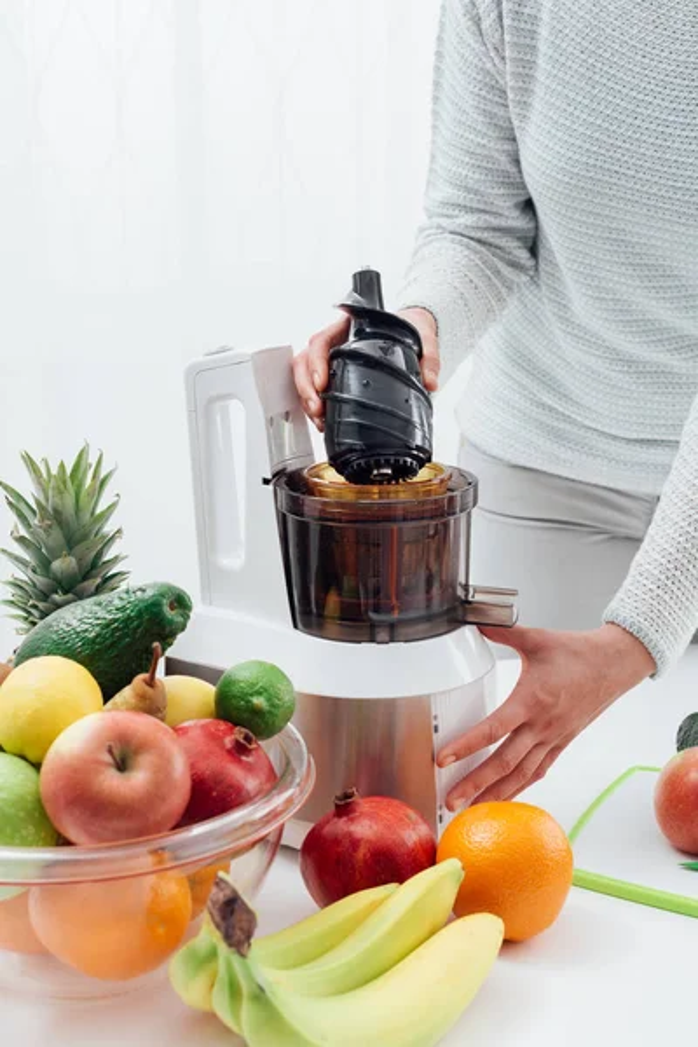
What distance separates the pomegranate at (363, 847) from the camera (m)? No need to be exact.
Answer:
1.2 m
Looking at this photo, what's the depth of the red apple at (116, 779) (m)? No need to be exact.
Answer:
1.1 m
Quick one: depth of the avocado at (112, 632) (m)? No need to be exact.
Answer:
1.3 m
